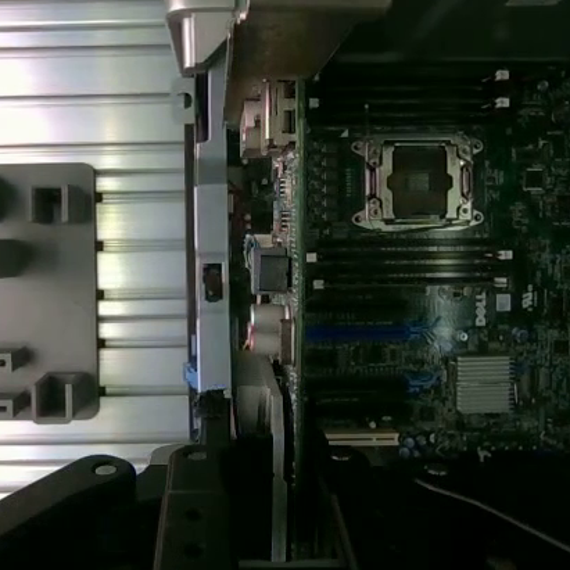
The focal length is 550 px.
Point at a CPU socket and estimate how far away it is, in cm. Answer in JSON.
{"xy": [418, 175], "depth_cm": 42.1}
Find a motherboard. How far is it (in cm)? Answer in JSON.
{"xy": [437, 217], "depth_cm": 42.2}
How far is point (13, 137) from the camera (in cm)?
44.4
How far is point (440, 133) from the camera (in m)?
0.421
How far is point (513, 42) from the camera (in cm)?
38.4
